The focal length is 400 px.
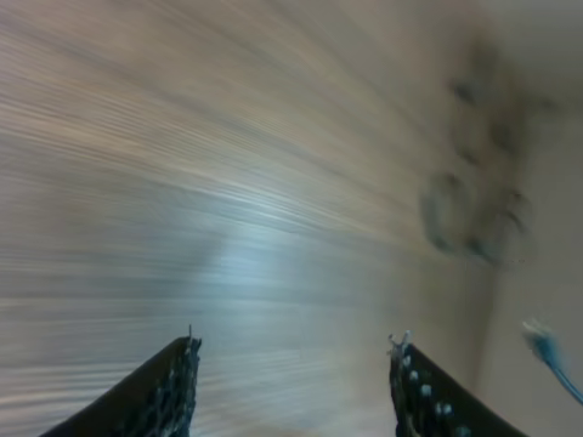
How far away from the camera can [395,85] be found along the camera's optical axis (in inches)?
17.92

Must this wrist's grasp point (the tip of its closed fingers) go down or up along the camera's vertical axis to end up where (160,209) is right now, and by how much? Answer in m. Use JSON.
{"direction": "up", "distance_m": 0.040}

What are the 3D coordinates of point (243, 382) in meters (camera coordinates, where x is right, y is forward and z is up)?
(-0.042, 0.344, -0.144)

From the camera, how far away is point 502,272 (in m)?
0.90

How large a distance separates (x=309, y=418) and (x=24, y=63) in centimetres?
40.1

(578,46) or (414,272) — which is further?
(578,46)

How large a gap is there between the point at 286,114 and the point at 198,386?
9.15 inches

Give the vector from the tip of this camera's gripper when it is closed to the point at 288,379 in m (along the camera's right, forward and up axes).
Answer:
(-0.004, 0.293, -0.125)

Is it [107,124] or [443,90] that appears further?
[443,90]

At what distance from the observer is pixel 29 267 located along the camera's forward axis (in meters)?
0.21

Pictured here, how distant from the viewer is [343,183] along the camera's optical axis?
16.05 inches

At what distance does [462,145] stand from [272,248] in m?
0.42

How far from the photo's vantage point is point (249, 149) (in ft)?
1.03

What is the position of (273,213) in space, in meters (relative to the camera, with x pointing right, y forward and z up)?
(-0.015, 0.342, 0.005)

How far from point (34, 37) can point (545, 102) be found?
0.94 m

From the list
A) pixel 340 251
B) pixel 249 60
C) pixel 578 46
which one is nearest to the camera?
pixel 249 60

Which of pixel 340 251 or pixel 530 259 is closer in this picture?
pixel 340 251

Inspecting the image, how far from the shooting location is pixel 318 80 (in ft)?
1.18

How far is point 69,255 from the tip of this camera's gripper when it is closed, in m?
0.19

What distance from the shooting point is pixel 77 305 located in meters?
0.23

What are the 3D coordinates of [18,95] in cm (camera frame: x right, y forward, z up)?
(-13.8, 20.0, 6.2)

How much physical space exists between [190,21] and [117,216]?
5.39 inches

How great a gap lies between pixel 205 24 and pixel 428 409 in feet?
0.90

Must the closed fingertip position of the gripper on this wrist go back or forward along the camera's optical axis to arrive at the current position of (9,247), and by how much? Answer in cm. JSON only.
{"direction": "forward", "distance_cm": 11.1}

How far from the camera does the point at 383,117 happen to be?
1.460 feet

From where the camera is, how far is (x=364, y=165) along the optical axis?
0.43m

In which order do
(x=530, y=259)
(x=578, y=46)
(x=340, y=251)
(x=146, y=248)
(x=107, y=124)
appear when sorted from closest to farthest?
(x=107, y=124) < (x=146, y=248) < (x=340, y=251) < (x=578, y=46) < (x=530, y=259)
